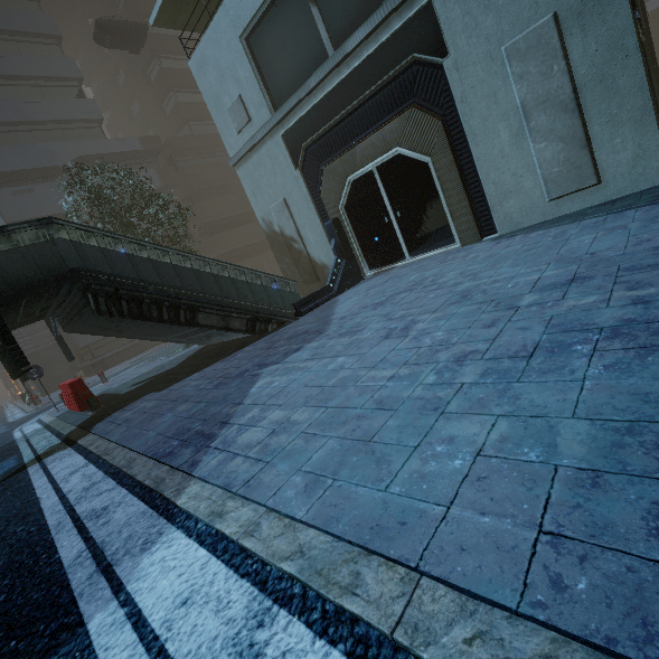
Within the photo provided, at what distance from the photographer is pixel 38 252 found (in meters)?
6.57

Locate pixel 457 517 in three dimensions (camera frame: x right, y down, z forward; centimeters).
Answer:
(63, 92, 181)

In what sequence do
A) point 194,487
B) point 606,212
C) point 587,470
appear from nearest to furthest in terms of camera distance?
1. point 587,470
2. point 194,487
3. point 606,212

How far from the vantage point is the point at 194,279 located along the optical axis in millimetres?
8620

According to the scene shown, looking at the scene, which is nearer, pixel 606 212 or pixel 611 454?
pixel 611 454

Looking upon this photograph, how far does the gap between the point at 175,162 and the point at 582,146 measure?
31492 millimetres

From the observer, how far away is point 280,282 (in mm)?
10319

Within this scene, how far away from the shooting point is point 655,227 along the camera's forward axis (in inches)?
188

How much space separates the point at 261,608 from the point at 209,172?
114ft

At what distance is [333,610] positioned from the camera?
5.53 ft

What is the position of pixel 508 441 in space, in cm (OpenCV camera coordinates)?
(105, 66, 216)

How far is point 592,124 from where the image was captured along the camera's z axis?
7383 mm

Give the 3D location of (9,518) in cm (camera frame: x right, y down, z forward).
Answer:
(-410, 241, 452)

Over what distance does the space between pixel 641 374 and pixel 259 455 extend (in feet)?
9.43

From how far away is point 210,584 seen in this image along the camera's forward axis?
2.13 metres

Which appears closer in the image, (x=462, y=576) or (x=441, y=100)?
(x=462, y=576)

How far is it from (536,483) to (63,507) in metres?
4.92

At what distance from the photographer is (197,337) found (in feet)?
37.1

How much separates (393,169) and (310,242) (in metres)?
4.31

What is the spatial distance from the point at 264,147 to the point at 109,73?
118 feet

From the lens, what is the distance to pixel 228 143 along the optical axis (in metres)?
14.1

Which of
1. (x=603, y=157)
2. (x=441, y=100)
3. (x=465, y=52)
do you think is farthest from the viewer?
(x=441, y=100)

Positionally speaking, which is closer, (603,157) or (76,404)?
(603,157)
